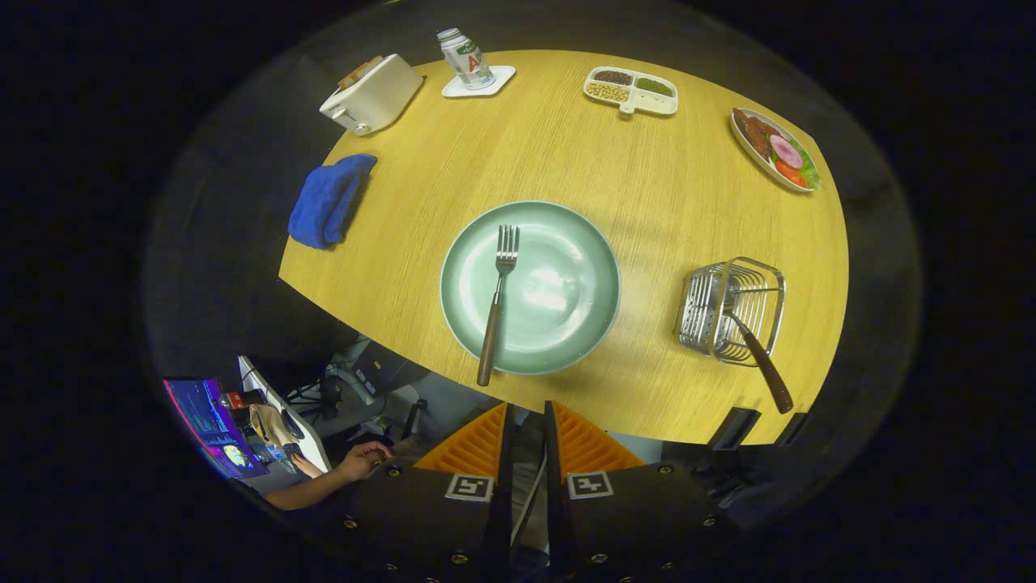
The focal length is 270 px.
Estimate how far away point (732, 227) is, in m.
0.260
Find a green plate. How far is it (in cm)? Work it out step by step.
Location: (559, 300)
Opposite edges: (440, 287), (619, 287)
Size in pixels = 619 - 440 = 179 px
Real size ≈ 21.2 cm
Depth = focal length · real size / size in pixels = 270 · 21.2 / 179 = 32.0 cm
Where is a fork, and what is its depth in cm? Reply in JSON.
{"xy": [508, 231], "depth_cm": 32.1}
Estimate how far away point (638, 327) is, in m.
0.292
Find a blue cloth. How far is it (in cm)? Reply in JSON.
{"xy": [318, 225], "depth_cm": 33.1}
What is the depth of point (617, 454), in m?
0.084
